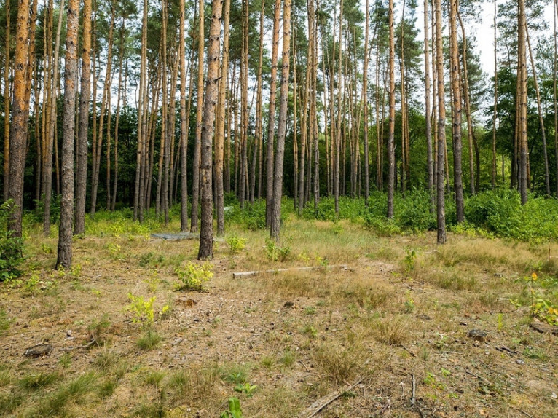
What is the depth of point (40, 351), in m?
3.261
